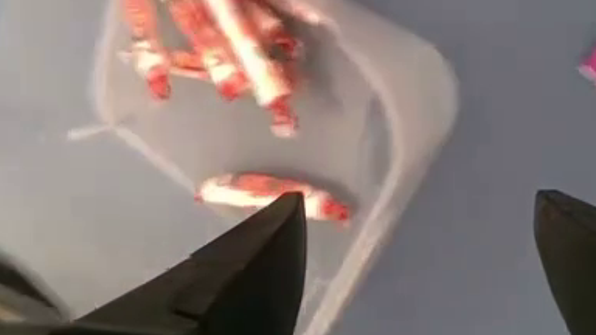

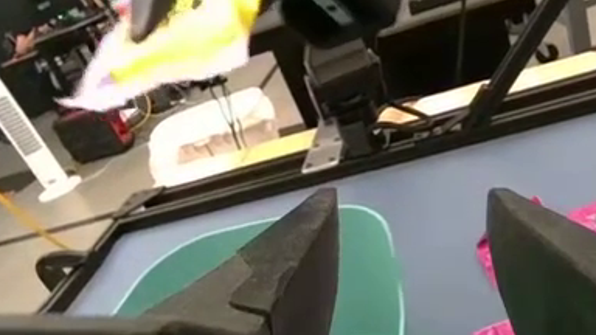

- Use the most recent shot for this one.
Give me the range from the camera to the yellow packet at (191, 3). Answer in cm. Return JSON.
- {"answer_cm": 19}
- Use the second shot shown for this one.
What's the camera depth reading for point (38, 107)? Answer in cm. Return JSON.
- {"answer_cm": 434}
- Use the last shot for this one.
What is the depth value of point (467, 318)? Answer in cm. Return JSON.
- {"answer_cm": 37}
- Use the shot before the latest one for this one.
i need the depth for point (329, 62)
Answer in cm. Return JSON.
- {"answer_cm": 20}
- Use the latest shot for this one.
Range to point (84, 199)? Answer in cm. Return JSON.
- {"answer_cm": 370}
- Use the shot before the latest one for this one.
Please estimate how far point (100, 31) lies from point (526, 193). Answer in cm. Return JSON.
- {"answer_cm": 22}
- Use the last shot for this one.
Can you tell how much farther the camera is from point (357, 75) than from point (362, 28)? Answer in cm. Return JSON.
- {"answer_cm": 31}
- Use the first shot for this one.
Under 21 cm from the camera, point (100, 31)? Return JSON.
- {"answer": false}
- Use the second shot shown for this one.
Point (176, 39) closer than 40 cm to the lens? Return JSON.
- {"answer": true}
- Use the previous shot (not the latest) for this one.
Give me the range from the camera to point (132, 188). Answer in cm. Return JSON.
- {"answer_cm": 29}
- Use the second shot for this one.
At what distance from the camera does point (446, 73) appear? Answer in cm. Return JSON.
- {"answer_cm": 93}
